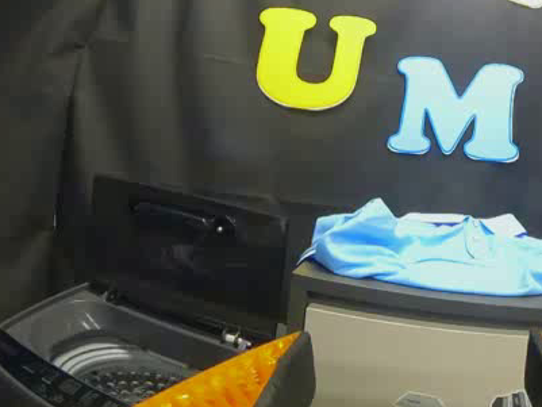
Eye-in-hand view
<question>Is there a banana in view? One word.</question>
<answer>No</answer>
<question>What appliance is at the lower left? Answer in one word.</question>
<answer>Washer</answer>
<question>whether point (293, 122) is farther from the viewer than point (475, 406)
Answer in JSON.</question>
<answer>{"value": true}</answer>
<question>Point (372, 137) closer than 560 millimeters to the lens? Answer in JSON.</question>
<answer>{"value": false}</answer>
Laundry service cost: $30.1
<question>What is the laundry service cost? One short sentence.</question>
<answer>The laundry service costs $30.1.</answer>
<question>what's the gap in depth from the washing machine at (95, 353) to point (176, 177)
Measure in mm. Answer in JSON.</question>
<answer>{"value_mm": 460}</answer>
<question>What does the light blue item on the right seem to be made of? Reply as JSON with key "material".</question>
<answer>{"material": "fabric"}</answer>
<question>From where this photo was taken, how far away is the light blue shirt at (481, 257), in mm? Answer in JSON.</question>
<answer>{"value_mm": 434}</answer>
